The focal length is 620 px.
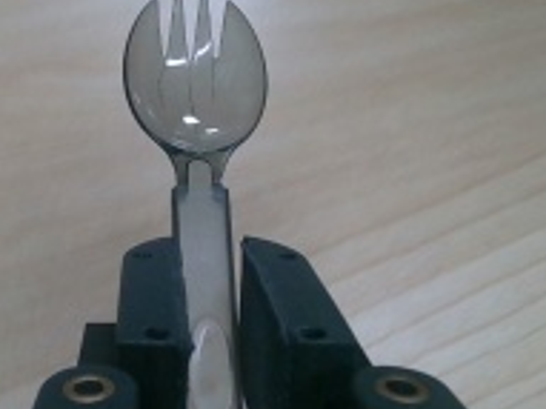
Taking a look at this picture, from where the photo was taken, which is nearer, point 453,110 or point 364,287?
point 364,287

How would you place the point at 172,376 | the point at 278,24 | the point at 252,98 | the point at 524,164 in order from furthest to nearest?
the point at 278,24, the point at 524,164, the point at 252,98, the point at 172,376

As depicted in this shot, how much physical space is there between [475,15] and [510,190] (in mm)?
97

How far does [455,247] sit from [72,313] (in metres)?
0.115

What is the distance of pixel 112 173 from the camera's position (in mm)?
188

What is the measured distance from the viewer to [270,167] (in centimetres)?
20.4

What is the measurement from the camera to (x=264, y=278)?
0.299 ft

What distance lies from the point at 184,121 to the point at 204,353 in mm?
50

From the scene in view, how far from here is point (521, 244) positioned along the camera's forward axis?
207 mm

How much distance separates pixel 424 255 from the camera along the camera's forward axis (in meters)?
0.195

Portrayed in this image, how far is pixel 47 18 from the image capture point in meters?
0.229

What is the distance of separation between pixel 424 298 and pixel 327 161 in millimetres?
54

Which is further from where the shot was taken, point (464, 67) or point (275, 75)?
point (464, 67)

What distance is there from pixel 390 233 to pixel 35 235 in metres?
0.105

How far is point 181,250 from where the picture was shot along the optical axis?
101 millimetres

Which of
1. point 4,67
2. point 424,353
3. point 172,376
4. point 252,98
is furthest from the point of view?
point 4,67

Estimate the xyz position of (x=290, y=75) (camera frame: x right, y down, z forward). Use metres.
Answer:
(0.005, -0.046, 0.235)

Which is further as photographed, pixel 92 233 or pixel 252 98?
pixel 92 233

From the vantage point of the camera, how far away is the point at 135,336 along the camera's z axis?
75 millimetres

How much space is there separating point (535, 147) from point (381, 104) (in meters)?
0.054

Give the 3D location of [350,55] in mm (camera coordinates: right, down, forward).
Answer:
(27, -55, 250)

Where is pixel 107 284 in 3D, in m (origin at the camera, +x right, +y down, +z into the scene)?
(-0.045, 0.022, 0.163)

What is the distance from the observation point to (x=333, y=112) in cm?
22.7
